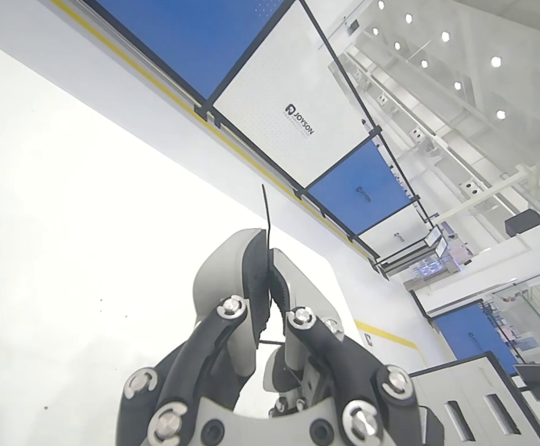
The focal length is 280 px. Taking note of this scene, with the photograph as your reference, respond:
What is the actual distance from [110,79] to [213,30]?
0.808 m

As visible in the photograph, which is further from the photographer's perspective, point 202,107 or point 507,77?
point 507,77

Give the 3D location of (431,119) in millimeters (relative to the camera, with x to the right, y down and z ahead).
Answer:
(3501, -2214, 5813)

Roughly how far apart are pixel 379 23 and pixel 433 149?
3.158 meters

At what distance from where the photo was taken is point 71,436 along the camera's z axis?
17.1cm

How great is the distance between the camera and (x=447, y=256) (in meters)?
3.732

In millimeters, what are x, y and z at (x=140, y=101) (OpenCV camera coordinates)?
(-813, -753, 1685)

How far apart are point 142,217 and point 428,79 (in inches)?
276.64

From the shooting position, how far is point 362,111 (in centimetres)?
232.7

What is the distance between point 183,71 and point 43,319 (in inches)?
90.23

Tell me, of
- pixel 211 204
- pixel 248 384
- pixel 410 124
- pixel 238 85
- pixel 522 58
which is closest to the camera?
pixel 248 384

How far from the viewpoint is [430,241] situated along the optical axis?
10.248 ft

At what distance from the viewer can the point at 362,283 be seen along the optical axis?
9.387ft

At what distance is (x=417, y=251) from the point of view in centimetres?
331.1

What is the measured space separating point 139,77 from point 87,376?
209.1 centimetres

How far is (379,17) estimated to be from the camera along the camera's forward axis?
6266 millimetres

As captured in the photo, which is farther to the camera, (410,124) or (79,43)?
(410,124)

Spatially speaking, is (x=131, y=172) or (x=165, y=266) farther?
(x=131, y=172)

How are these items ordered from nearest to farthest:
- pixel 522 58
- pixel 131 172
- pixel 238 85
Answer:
pixel 131 172 → pixel 238 85 → pixel 522 58

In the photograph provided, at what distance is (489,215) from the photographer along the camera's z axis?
5.115m

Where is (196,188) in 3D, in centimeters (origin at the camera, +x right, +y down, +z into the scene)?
(-13.8, -6.3, 48.9)

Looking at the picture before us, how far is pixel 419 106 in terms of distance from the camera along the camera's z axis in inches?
232.44

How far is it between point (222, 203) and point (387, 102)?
6.740m
